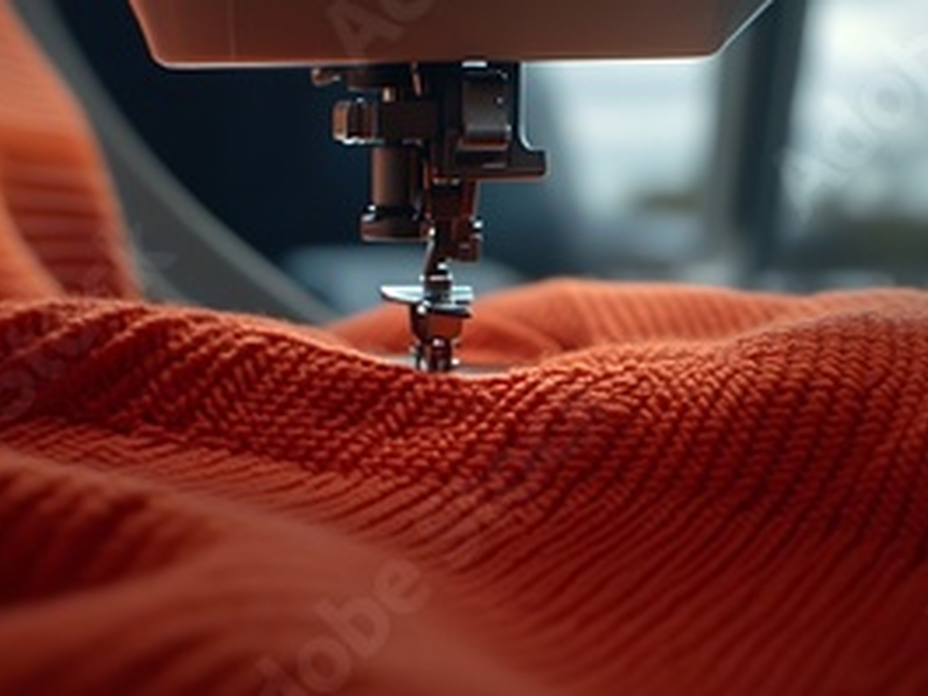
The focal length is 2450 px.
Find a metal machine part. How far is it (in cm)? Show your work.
Position in the image: (432, 176)
Edges: (428, 68), (439, 372)
Size in the image = sqrt((439 - 428)^2 + (372 - 68)^2) = 304 px
Physical size: about 5.5 cm
Distance = focal length * physical size / size in the image = 2450 * 5.5 / 304 = 44.3 cm
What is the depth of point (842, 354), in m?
0.384
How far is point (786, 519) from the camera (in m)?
0.365
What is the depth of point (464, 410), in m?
0.386
